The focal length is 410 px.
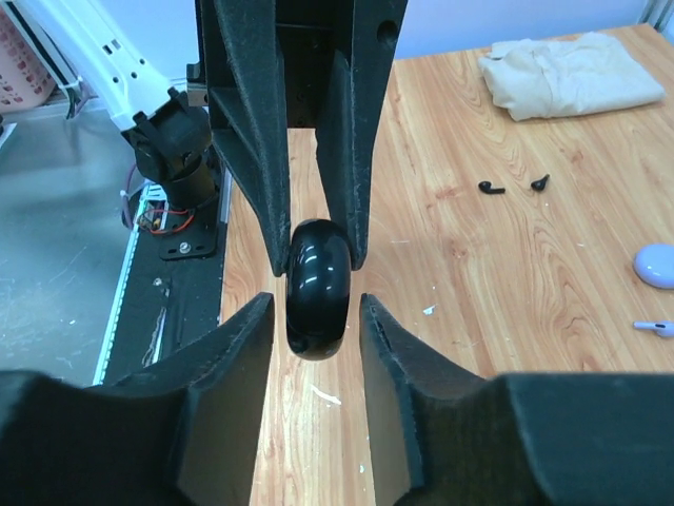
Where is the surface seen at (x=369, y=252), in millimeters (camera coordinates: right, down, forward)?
(41, 3, 481)

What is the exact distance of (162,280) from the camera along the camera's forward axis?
483mm

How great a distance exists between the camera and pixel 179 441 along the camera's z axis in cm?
5.8

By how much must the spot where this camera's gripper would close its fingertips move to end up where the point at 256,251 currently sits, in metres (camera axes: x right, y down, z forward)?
(-0.088, -0.018, 0.350)

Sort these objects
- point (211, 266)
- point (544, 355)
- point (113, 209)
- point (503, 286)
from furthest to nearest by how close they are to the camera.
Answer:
1. point (113, 209)
2. point (211, 266)
3. point (503, 286)
4. point (544, 355)

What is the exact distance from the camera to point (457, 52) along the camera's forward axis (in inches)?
27.69

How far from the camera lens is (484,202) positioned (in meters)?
0.51

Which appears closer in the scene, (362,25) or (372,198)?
(362,25)

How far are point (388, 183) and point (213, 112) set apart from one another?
390 millimetres

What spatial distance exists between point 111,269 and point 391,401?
516mm

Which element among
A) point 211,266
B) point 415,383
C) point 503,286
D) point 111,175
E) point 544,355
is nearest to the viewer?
point 415,383

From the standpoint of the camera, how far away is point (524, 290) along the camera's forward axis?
432mm

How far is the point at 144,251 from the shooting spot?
0.51 m

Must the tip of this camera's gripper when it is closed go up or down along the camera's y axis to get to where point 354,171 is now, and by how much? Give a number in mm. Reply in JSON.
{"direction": "up", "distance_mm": 47}

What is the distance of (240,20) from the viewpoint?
4.82 inches

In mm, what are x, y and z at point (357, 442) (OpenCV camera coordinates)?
(21, 171, 363)

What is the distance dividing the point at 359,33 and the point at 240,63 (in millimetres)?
40

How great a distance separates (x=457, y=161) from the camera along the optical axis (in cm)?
55.1

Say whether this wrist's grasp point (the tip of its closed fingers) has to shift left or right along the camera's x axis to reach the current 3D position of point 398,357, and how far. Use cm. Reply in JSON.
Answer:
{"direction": "right", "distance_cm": 2.0}

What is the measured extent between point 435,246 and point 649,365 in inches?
9.04

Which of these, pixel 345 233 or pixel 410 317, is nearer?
pixel 345 233

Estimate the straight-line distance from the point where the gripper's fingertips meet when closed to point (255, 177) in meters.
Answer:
0.06

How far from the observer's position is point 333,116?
0.523ft

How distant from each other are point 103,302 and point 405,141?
44.3 centimetres

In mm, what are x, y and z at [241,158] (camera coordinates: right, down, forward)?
(-39, -39, 173)

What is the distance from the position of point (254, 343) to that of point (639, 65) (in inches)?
28.53
